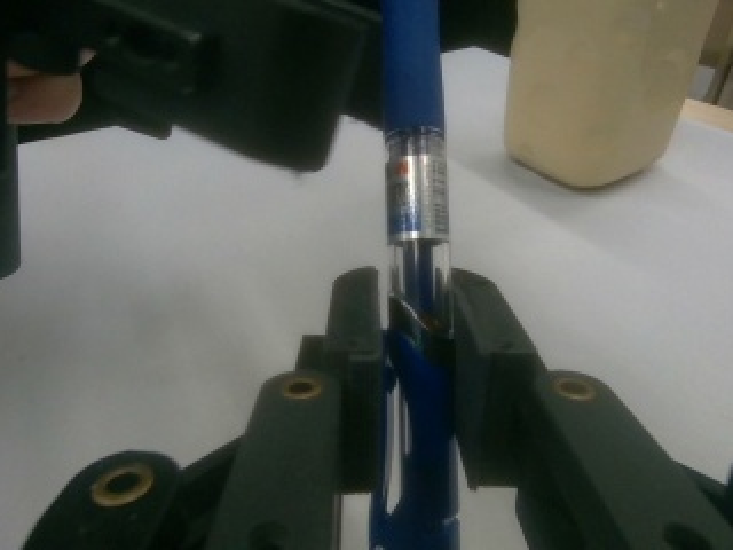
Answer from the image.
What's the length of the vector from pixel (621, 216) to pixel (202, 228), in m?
It comes to 0.243 m.
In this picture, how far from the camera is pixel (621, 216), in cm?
Pixel (621, 216) sits about 28.2 cm away.
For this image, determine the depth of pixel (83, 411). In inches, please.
It's 7.7 in away.
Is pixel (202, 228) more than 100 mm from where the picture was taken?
Yes
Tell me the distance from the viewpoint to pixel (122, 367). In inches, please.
Somewhere near 8.4 in.
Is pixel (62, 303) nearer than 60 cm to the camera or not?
Yes
